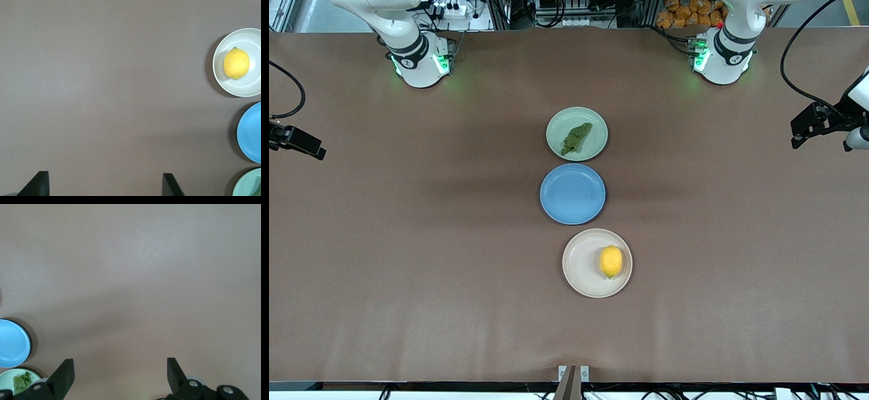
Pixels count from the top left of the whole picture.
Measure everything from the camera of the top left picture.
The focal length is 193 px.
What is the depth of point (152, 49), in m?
0.585
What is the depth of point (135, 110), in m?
0.603
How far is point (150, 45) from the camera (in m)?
0.584
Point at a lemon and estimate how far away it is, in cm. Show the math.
Position in the image: (235, 63)
Opposite edges: (230, 77), (242, 50)
Apparent span = sqrt((242 - 230)^2 + (77 - 50)^2) = 30 px
True span ≈ 7.8 cm
Distance = focal length * true span / apparent span = 193 * 7.8 / 30 = 50.2 cm
